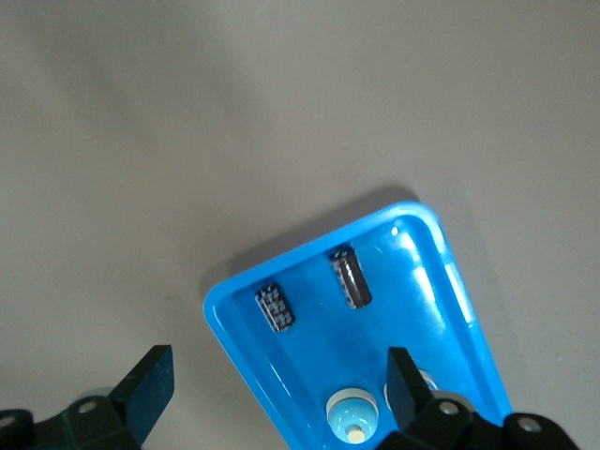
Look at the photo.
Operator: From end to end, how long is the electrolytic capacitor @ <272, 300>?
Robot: roughly 5 centimeters
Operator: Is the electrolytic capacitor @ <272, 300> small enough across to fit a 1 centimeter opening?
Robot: no
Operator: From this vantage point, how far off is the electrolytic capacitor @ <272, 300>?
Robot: roughly 38 centimeters
